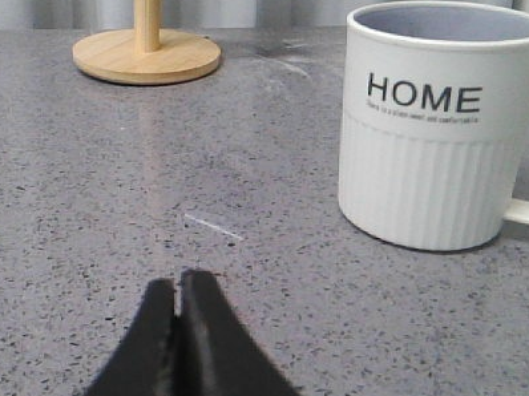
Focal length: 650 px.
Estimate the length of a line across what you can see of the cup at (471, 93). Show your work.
True size ≈ 11.6 cm
Endpoints: (461, 248), (477, 4)
Apparent size = √((477 − 461)² + (248 − 4)²) = 245 px
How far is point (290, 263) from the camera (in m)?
0.290
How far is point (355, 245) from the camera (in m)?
0.303
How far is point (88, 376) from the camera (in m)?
0.229
